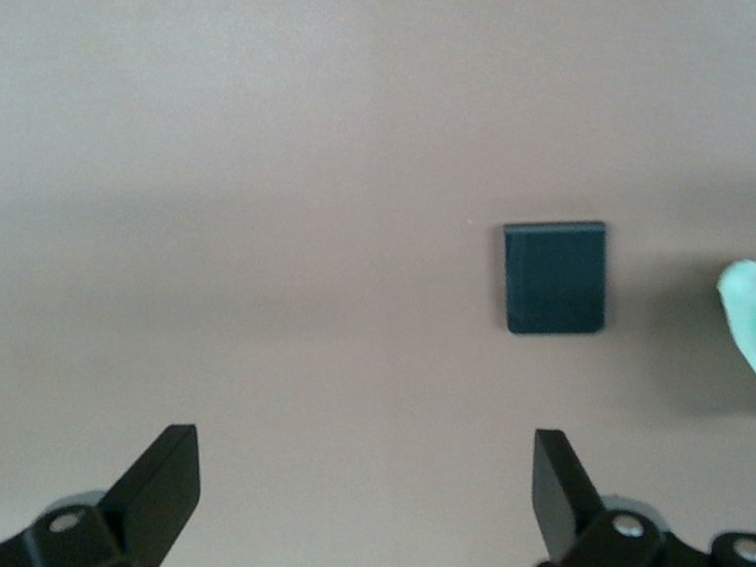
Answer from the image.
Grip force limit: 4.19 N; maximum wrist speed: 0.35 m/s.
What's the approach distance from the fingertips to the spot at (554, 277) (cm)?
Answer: 25.7
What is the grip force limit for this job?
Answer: 4.19 N
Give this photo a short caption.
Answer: Robot gripper above a tabletop
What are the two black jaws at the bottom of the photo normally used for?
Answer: Gripping and picking up objects
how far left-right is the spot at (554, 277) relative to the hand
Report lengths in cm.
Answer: right: 12.1
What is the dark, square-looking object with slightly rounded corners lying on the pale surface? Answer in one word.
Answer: Block
